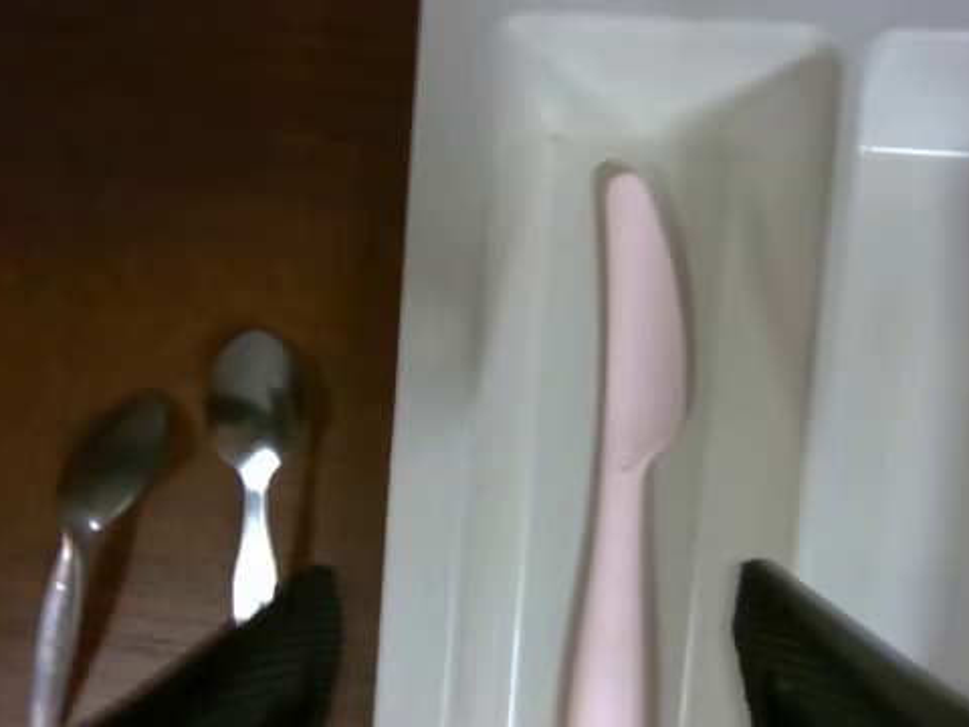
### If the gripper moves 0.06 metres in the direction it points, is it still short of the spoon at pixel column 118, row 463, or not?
Yep.

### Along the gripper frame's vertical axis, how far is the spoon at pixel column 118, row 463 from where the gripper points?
0.046 metres down.

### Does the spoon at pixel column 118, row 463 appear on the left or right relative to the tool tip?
Left.

